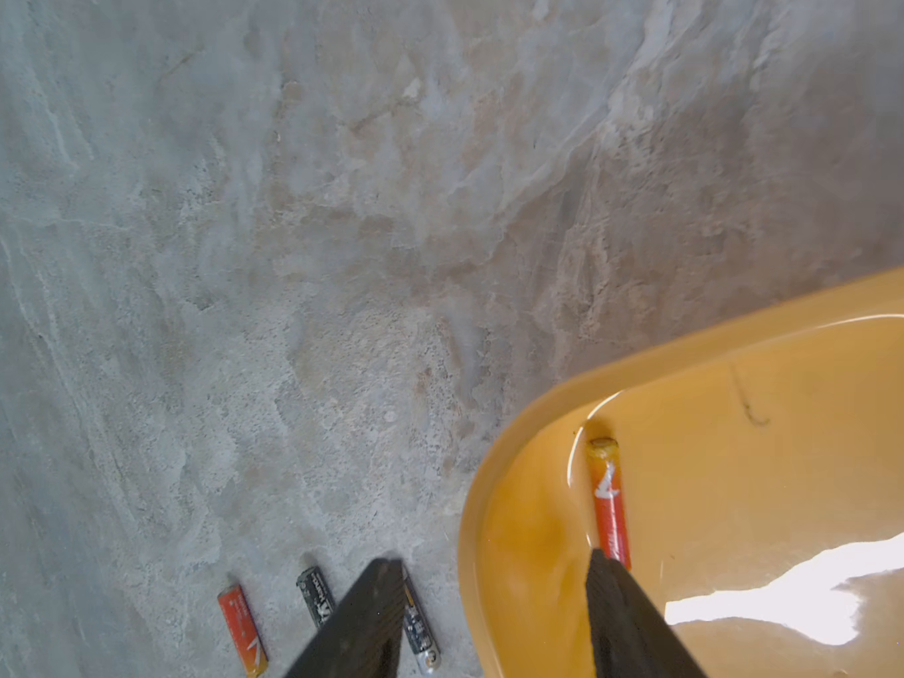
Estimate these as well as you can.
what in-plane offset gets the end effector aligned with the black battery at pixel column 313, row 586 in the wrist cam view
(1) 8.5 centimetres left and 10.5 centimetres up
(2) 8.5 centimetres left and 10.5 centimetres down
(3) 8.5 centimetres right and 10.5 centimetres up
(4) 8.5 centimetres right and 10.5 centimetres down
(2) 8.5 centimetres left and 10.5 centimetres down
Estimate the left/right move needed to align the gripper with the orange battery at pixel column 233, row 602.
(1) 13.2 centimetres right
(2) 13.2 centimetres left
(2) 13.2 centimetres left
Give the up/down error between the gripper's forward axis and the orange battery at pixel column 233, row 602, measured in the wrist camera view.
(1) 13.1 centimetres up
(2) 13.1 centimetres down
(2) 13.1 centimetres down
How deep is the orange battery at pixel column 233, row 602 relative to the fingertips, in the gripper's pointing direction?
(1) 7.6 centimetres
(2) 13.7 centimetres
(1) 7.6 centimetres
